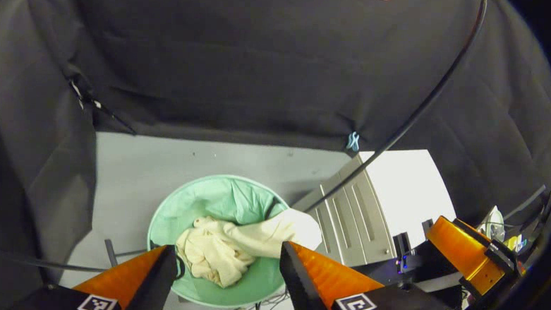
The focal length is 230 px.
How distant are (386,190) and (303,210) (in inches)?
16.53

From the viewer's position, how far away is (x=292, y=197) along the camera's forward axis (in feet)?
4.034

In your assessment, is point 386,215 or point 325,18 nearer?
point 386,215

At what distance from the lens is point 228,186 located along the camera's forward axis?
0.625m

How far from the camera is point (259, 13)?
2.129 feet

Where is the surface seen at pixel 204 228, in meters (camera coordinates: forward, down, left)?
(0.664, 0.271, 0.218)

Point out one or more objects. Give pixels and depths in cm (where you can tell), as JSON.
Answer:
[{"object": "grey floor", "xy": [129, 169], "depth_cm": 97.8}, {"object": "cream clothes", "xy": [217, 246]}, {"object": "green laundry hamper", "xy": [172, 212], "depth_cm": 54.3}]

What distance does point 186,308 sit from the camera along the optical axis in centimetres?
67.0

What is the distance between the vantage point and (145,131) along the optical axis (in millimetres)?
1092

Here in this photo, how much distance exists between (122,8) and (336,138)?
4.817ft

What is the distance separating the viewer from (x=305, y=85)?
1.032 metres

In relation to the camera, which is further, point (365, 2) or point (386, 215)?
point (365, 2)

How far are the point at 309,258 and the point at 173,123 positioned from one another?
3.780 feet

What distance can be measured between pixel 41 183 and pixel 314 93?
4.317ft

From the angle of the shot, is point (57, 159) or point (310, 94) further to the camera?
point (310, 94)

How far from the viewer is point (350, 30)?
77.7 centimetres

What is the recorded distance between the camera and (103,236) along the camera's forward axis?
73.3cm

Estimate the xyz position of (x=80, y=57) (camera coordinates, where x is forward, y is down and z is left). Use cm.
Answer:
(57.8, -46.7, 76.8)
